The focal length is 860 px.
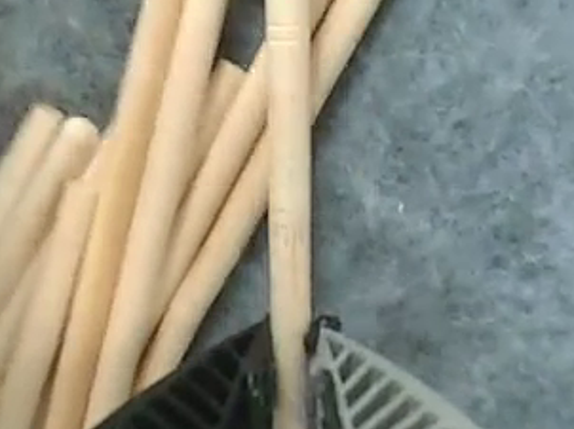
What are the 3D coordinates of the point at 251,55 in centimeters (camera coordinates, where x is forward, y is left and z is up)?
(12.1, 0.5, 2.2)

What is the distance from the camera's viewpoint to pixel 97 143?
126 millimetres

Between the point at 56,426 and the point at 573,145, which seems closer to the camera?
the point at 573,145

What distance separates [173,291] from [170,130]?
2.5 cm

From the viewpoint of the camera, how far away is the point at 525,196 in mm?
120

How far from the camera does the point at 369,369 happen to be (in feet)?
0.37

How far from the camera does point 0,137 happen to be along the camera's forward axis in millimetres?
130

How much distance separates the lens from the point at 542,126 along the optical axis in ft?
0.38

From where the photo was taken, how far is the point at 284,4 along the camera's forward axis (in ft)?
0.37

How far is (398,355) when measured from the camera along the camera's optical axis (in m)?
0.13

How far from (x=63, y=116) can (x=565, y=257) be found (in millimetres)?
75

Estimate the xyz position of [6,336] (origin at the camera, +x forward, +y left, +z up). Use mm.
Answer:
(135, 43, -19)

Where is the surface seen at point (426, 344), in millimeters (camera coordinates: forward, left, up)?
(128, -21, -20)

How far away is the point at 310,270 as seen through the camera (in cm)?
12.8

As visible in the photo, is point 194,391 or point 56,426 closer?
point 194,391

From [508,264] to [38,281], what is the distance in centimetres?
7.0

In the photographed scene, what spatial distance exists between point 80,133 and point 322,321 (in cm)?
4.4

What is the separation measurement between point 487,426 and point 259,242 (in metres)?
0.04

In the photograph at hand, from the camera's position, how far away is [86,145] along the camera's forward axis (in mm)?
125

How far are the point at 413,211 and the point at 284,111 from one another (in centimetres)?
2.4
